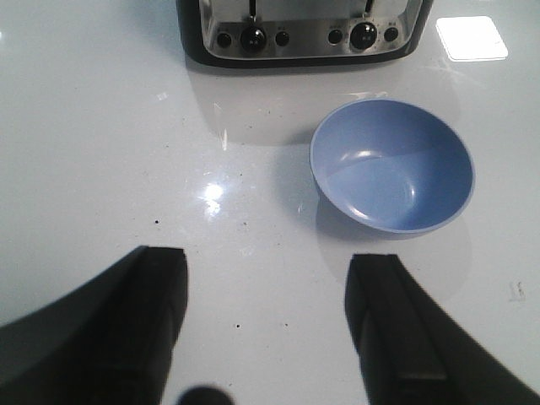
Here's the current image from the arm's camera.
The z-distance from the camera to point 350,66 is 48.0 centimetres.
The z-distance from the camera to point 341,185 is 39.3 centimetres.
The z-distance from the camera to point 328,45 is 43.8 centimetres.
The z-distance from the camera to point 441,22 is 52.5 centimetres.
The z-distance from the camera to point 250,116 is 43.7 centimetres.
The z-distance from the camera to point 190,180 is 39.4 centimetres.
